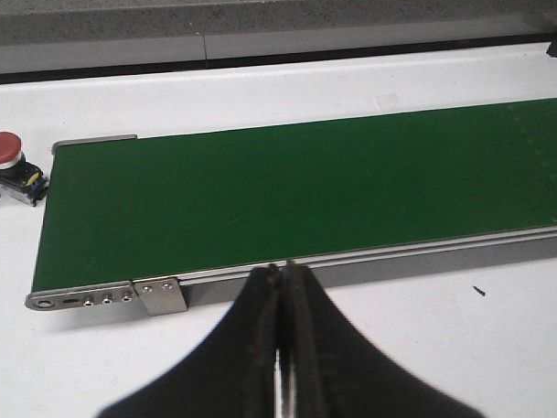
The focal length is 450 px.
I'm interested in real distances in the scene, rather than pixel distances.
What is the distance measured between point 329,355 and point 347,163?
35.6 cm

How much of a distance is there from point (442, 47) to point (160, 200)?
461 mm

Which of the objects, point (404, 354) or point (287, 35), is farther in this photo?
point (287, 35)

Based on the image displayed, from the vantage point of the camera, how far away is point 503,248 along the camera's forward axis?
459 mm

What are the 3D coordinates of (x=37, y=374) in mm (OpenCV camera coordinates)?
(-199, 137, 380)

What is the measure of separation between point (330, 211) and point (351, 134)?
3.73 inches

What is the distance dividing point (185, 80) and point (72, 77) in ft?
0.468

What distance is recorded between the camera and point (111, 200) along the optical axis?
0.393 meters

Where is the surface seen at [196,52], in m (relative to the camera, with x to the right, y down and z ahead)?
(-0.107, -0.202, 0.576)

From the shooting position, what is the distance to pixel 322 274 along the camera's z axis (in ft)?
1.436

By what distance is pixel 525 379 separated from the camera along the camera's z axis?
0.388 metres

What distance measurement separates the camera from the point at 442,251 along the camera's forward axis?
0.393m

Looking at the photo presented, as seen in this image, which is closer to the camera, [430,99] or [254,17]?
[254,17]

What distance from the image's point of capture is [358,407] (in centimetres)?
6.2

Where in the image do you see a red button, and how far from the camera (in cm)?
[5, 154], 41.3 cm

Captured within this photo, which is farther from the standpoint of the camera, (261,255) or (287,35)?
(287,35)

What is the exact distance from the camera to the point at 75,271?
1.166 feet

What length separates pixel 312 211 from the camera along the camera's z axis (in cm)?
39.2
